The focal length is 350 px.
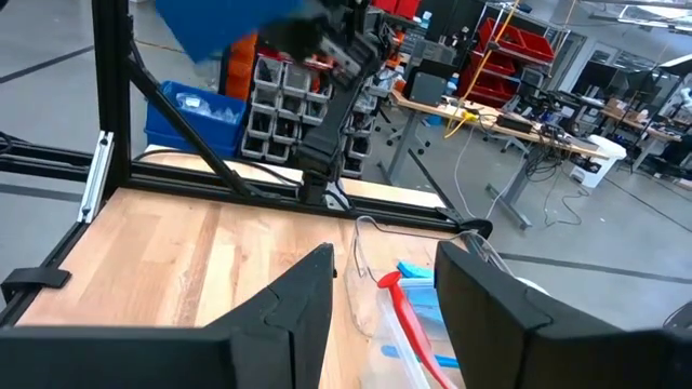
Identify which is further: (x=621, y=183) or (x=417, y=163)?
(x=621, y=183)

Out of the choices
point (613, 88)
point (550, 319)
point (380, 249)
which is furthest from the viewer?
point (613, 88)

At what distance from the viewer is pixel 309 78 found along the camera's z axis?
84.20 inches

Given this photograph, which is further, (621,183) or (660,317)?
(621,183)

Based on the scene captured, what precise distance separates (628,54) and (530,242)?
3.930m

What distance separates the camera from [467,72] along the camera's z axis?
14.365ft

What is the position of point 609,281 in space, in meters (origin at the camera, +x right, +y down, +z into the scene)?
(1.938, 0.629, 2.562)

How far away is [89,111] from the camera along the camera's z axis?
2.450 m

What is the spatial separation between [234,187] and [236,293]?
0.784ft

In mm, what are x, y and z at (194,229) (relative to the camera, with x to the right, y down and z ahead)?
(-260, 56, 592)

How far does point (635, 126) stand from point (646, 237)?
85.68 inches

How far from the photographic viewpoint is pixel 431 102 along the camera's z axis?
2.330 m

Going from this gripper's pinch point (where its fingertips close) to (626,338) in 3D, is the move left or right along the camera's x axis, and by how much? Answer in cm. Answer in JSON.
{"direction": "right", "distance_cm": 2.2}

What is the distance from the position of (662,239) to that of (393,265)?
4.369 metres

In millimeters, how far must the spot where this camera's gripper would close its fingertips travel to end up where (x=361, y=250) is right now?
573

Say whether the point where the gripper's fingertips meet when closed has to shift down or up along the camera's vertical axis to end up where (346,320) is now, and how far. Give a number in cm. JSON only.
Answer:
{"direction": "down", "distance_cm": 16.7}

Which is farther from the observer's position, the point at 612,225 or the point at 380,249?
the point at 612,225

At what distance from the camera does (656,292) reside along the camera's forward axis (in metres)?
2.636

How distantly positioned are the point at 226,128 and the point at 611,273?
3007mm

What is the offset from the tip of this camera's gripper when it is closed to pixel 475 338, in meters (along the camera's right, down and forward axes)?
(0.018, 0.013, -0.031)

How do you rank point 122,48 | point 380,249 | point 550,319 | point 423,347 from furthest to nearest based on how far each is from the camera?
point 380,249
point 122,48
point 423,347
point 550,319

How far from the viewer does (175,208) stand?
624 millimetres

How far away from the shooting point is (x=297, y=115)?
2197mm

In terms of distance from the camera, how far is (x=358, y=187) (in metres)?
0.879

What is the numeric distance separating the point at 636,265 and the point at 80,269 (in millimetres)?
3768

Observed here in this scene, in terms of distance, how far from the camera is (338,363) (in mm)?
457

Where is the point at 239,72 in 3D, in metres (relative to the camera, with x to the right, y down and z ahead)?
(-0.745, -0.854, 2.408)
